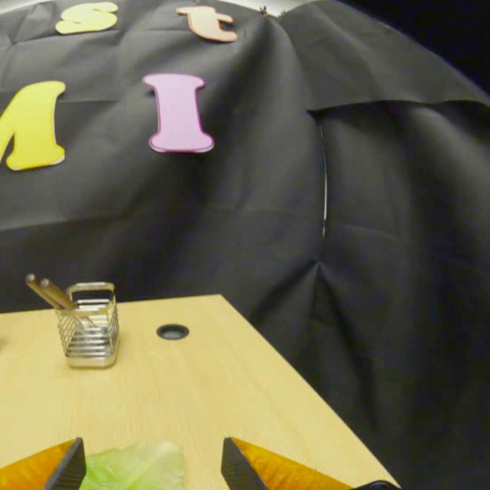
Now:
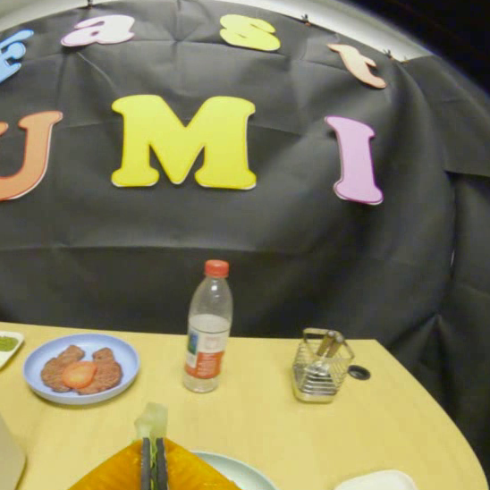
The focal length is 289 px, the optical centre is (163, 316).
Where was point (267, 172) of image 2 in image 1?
[77, 142]
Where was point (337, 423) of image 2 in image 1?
[104, 391]
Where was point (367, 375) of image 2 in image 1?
[184, 334]
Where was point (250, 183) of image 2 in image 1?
[59, 157]
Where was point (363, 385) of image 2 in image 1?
[170, 346]
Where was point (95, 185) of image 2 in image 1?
out of view
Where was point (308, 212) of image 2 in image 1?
[120, 171]
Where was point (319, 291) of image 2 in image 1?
[150, 252]
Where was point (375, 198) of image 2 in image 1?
[203, 144]
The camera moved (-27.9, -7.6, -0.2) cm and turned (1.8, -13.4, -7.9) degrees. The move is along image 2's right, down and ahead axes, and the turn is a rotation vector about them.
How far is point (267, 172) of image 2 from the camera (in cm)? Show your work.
In image 1: (77, 142)
Lens distortion: too large to triangulate
Depth by eye ≈ 61.0 cm
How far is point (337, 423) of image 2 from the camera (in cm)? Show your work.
In image 1: (104, 391)
Lens distortion: too large to triangulate
Depth by eye ≈ 36.1 cm
